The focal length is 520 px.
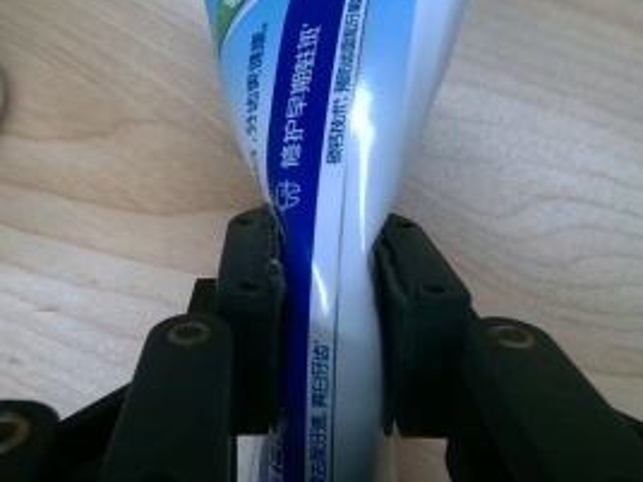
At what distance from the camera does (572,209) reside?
0.128 metres

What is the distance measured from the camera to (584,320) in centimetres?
12.7

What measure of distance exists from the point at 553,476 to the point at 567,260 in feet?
0.287

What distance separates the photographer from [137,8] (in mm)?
133

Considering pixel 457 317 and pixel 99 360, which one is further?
pixel 99 360

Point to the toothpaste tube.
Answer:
[334, 101]

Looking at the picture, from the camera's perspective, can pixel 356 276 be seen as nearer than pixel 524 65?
Yes

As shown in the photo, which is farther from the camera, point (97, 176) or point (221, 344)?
point (97, 176)

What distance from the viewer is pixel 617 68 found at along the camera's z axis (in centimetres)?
13.0

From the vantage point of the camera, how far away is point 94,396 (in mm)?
127

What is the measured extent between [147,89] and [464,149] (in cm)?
8.1

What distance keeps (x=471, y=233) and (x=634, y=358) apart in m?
0.046

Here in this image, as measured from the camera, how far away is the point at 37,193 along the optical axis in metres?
0.130

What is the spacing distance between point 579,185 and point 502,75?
0.105 ft

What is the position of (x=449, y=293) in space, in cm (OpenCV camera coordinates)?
(1.7, 0.7, 7.2)

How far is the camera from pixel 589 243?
12.8 centimetres

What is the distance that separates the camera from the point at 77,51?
13.2 centimetres

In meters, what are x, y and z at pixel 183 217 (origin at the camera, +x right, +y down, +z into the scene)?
(-0.035, -0.006, 0.130)
